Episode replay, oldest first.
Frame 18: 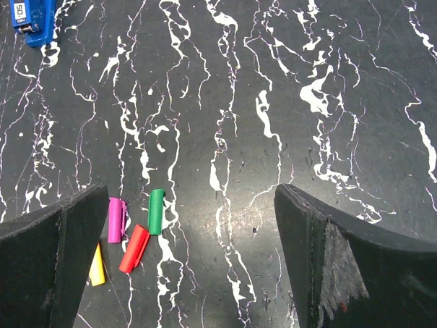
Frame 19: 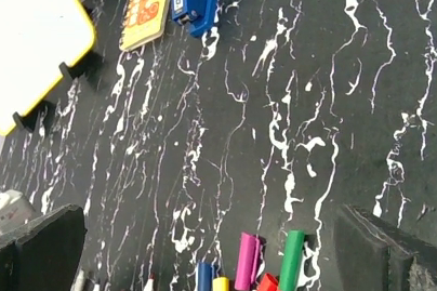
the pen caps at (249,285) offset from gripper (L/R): 2.2 cm right
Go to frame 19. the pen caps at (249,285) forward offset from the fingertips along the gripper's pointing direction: 4.7 cm
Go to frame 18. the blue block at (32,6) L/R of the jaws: left
